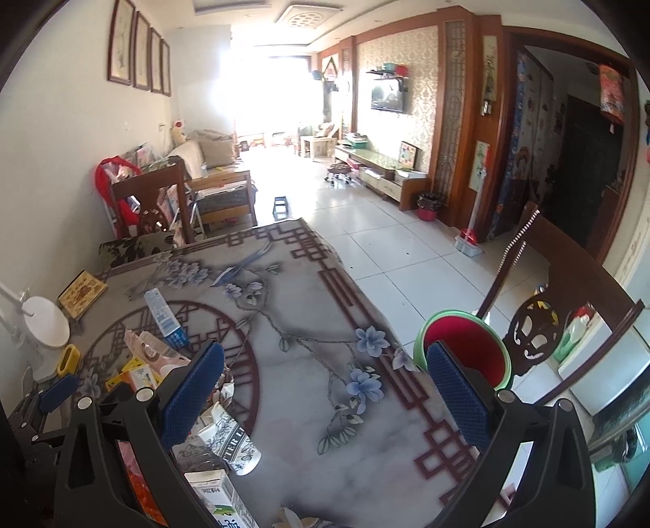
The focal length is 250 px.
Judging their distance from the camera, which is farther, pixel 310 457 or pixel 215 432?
pixel 310 457

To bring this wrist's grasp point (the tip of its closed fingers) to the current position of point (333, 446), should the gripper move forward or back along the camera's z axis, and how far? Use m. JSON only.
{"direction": "forward", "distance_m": 0.148}

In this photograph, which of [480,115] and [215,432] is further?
[480,115]

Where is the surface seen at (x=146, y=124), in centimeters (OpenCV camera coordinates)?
(-149.8, -124.5, 140.1)

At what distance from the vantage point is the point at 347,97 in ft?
11.349

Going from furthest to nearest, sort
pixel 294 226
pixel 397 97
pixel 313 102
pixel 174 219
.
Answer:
pixel 313 102
pixel 397 97
pixel 174 219
pixel 294 226

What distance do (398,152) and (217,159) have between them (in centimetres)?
243.9

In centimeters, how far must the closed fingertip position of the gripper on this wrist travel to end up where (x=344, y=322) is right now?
32.9

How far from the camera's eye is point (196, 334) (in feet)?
1.380

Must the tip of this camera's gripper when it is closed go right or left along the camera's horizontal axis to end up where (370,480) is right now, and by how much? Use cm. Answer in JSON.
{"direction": "right", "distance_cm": 5.6}

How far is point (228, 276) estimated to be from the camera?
0.556 metres

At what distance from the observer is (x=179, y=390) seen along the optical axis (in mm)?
69

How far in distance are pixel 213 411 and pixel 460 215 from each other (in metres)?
2.608

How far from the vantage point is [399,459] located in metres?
0.254

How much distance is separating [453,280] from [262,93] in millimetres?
4814

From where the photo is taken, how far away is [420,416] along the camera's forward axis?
0.992ft

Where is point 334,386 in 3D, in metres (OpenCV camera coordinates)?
(0.013, 0.171, 0.351)

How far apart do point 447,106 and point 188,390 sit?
276.5 cm

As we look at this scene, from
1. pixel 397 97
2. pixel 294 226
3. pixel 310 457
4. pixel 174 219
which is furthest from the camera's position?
pixel 397 97

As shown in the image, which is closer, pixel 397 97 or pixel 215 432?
pixel 215 432

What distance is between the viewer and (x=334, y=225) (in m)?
2.342

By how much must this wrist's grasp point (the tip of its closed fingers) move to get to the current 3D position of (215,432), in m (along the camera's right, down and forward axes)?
(-0.127, 0.145, 0.093)

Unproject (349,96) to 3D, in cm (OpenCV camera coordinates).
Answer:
(40.8, -294.0, 338.6)

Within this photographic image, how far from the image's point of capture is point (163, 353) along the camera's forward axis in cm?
34.1

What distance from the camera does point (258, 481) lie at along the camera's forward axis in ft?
0.760

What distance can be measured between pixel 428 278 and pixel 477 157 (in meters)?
1.288

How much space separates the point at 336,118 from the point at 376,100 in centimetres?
142.8
